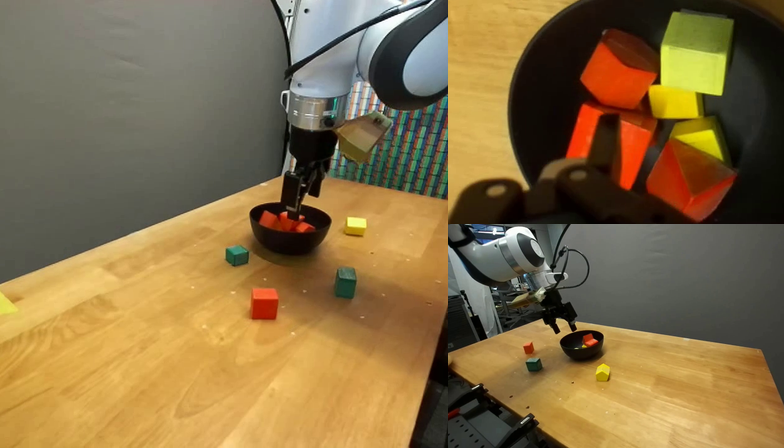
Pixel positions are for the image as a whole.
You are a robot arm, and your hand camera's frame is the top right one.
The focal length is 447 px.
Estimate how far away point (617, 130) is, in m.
0.141
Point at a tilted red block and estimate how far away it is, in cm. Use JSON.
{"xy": [691, 179], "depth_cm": 24.1}
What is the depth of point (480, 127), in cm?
32.5
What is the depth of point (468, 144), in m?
0.335
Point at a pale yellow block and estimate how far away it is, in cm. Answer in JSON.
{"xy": [697, 55], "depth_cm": 21.9}
